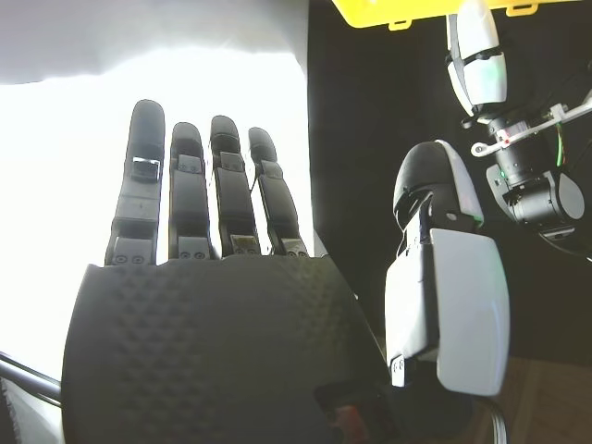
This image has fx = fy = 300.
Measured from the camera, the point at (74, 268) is 35.7 cm away.
